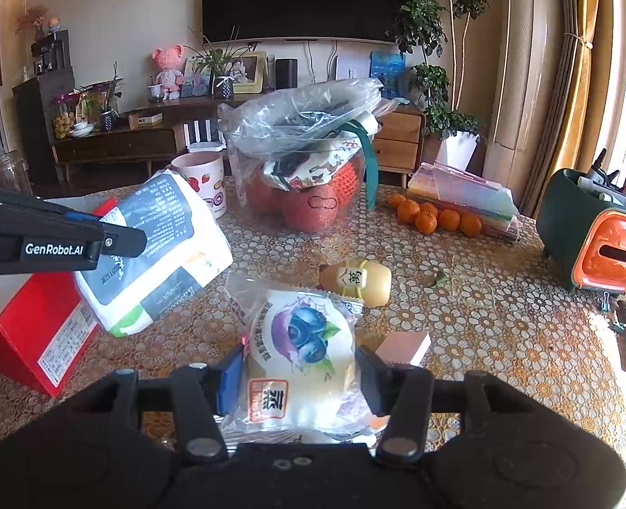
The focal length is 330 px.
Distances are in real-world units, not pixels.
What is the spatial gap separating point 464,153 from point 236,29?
143.1 cm

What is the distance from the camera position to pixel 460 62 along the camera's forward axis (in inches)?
54.80

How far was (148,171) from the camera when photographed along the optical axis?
1.928 m

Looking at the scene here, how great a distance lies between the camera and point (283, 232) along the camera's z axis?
46.9 cm

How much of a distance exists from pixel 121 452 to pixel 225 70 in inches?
78.97

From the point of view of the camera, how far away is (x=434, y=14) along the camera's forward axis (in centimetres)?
123.8

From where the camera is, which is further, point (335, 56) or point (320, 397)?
point (335, 56)

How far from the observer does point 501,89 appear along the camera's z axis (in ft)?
4.327

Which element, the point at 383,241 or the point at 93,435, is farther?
the point at 383,241

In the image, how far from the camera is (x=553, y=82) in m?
1.096

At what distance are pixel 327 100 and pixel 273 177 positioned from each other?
0.129 meters

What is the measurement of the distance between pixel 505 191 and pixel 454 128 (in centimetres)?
110.5

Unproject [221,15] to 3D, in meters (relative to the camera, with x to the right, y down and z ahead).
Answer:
(-0.513, -1.393, 1.510)

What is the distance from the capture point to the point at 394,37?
4.590 feet

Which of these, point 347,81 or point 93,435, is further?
point 347,81

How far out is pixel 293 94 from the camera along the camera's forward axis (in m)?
0.413

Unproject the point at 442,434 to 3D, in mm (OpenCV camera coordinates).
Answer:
(105, 142, 224)

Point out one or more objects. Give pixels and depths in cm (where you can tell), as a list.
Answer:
- green-orange organiser [601,232]
- clear-wrapped blueberry bun [306,348]
- gold lace tablecloth [511,317]
- yellow pear-shaped bottle [357,279]: 31.8 cm
